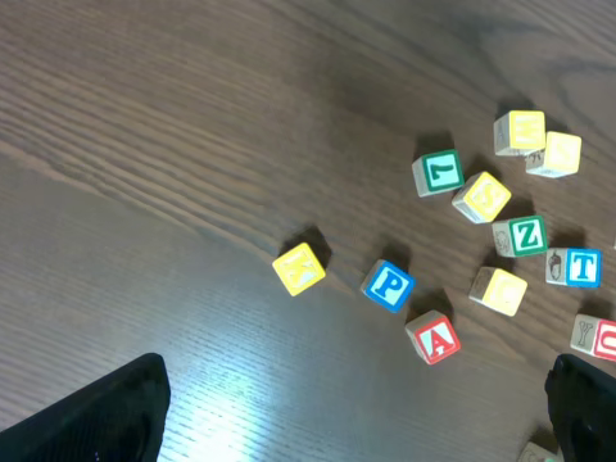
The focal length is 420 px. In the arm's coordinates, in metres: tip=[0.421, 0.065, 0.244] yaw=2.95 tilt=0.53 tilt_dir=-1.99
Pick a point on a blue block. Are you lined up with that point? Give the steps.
Blue block: at (390, 286)
Going straight down, the gripper lands at: (313, 291)
Error right in the picture ≈ 0.058 m
Error up in the picture ≈ 0.005 m
Picture right, in the arm's axes = (cos(yaw), sin(yaw)) = (cos(2.95), sin(2.95)) = (-0.982, 0.190)
Picture up, in the arm's axes = (-sin(yaw), cos(yaw)) = (-0.190, -0.982)
Move = error right × picture right + error up × picture up = 0.058 × (-0.982, 0.190) + 0.005 × (-0.190, -0.982) = (-0.058, 0.006) m
Goal = tip + move = (0.421, 0.065) + (-0.058, 0.006) = (0.363, 0.071) m
Length of the move = √((-0.058)² + 0.006²) = 0.058 m
Lined up (within 0.02 m)? 0.058 ≥ 0.02, so no
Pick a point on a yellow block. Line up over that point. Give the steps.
Yellow block: at (298, 268)
Going straight down, the gripper lands at: (313, 291)
Error right in the picture ≈ -0.013 m
Error up in the picture ≈ 0.019 m
Picture right, in the arm's axes = (cos(yaw), sin(yaw)) = (cos(2.95), sin(2.95)) = (-0.982, 0.190)
Picture up, in the arm's axes = (-sin(yaw), cos(yaw)) = (-0.190, -0.982)
Move = error right × picture right + error up × picture up = -0.013 × (-0.982, 0.190) + 0.019 × (-0.190, -0.982) = (0.009, -0.021) m
Goal = tip + move = (0.421, 0.065) + (0.009, -0.021) = (0.430, 0.044) m
Length of the move = √(0.009² + (-0.021)²) = 0.023 m
Lined up to begin with (within 0.02 m)? 0.023 ≥ 0.02, so no
